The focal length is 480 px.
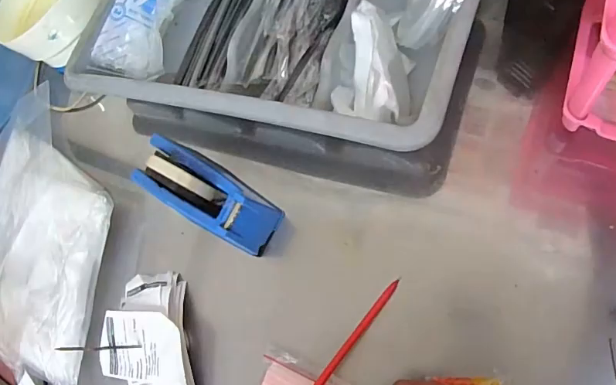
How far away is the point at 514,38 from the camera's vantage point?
1.713 feet

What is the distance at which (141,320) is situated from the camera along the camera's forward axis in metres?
0.500

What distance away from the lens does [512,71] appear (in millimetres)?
573

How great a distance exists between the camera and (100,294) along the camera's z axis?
566 millimetres
